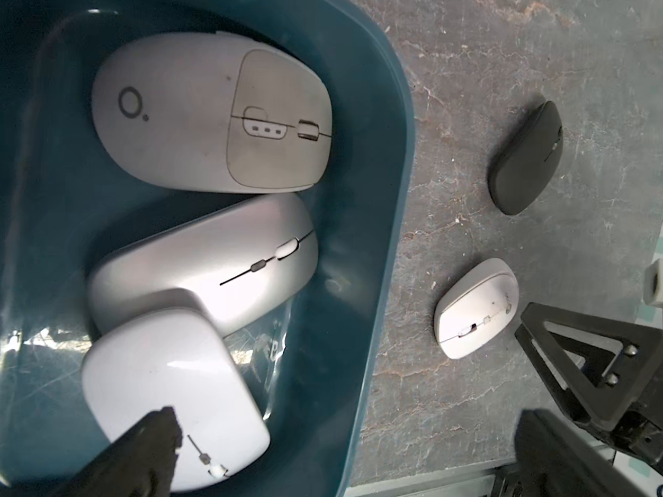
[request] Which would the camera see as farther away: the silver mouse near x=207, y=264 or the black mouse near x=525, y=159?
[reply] The black mouse
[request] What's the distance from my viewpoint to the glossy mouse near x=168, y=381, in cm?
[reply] 15.7cm
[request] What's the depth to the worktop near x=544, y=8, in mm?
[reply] 324mm
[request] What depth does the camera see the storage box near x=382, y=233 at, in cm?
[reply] 17.7cm
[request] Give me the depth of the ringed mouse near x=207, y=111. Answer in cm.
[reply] 14.2cm
